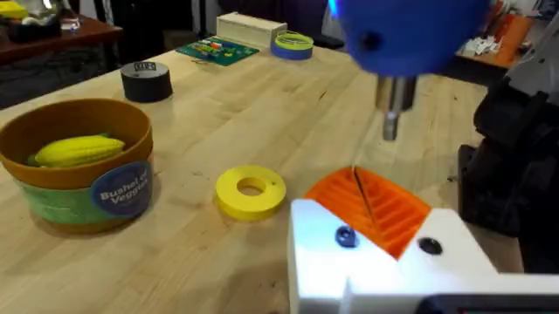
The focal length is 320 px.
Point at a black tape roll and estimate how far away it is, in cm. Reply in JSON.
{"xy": [147, 80], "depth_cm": 56.4}
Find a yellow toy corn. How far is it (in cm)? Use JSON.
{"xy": [79, 150], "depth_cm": 34.0}
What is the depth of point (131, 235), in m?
0.342
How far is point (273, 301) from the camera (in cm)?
29.8
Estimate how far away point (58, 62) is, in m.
2.928
